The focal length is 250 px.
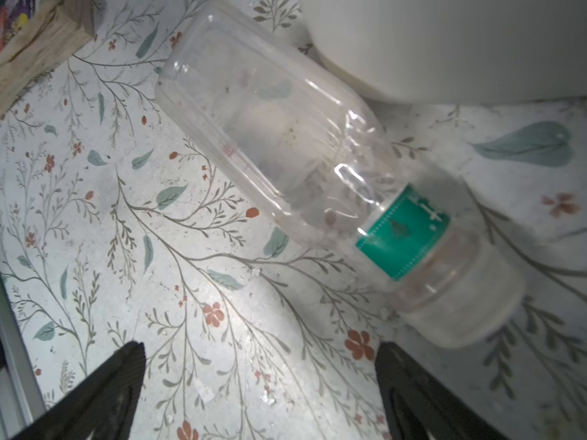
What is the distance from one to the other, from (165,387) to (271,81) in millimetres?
187

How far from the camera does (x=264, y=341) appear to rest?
0.475ft

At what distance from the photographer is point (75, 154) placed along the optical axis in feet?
0.710

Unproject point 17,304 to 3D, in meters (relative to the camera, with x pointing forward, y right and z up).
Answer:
(0.217, -0.280, -0.082)

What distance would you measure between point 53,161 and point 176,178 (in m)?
0.172

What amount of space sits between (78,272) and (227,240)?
155 mm

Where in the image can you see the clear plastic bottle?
[302, 159]

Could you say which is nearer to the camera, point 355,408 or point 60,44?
point 355,408

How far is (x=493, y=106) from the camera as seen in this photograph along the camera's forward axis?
129 mm

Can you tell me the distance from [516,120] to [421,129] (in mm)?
37

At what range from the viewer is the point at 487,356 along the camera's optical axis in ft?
0.388

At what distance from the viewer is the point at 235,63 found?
0.100 m

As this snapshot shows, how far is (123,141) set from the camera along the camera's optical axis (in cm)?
19.9

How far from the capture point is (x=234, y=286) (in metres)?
0.154

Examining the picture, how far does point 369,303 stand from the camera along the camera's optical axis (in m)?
0.133

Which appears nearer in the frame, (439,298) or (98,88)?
(439,298)

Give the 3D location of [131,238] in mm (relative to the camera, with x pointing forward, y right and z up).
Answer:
(183, -131, -14)

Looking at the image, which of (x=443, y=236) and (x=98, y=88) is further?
(x=98, y=88)
